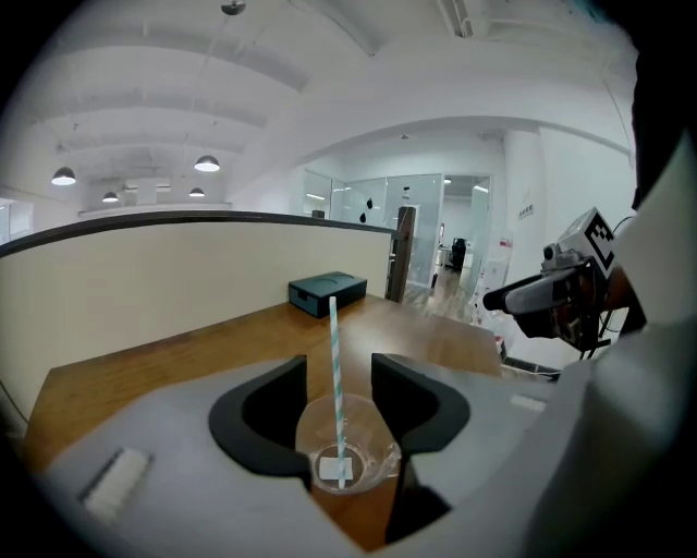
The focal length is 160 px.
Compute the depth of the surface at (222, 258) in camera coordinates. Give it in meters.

~0.354 m

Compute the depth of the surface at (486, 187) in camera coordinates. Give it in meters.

~2.394 m

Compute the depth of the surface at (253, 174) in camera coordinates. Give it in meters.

~3.393 m

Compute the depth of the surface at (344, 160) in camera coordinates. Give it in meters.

~3.952 m

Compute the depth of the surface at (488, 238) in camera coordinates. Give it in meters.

~2.369 m

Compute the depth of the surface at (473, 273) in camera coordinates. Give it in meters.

~2.826 m

